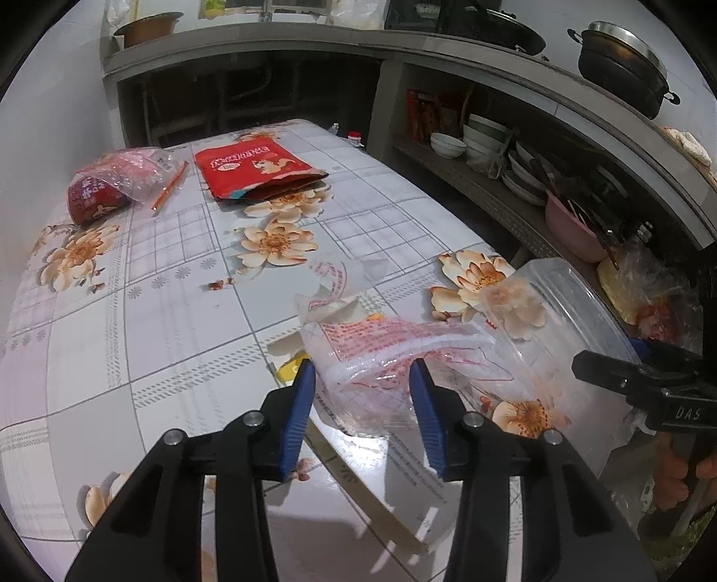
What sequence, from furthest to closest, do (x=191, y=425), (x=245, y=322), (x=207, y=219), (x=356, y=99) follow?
1. (x=356, y=99)
2. (x=207, y=219)
3. (x=245, y=322)
4. (x=191, y=425)

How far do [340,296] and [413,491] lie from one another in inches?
5.70

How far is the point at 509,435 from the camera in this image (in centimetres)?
6.9

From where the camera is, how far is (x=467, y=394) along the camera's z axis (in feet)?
0.556

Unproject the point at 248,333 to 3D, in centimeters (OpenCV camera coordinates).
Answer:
(-7.5, 2.1, 17.5)

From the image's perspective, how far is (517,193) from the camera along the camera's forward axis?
0.692 metres

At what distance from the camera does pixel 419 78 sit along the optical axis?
72.8 cm

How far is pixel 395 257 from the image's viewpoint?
24.8 centimetres

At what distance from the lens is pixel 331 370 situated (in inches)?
4.77

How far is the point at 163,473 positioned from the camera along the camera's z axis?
0.158 feet

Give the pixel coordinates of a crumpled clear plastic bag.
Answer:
(381, 349)

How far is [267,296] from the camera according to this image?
198 mm

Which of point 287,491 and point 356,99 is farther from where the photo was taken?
point 356,99

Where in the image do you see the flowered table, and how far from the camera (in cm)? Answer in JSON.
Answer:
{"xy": [157, 314], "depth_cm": 16.9}

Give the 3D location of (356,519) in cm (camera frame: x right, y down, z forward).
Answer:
(-0.1, 11.5, 11.2)

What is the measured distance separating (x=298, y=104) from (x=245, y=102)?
258 millimetres

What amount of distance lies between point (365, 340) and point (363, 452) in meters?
0.054

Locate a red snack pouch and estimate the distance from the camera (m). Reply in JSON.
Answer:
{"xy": [255, 168], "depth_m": 0.325}

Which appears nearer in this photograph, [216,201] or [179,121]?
[216,201]

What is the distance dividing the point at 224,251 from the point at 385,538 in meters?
0.245
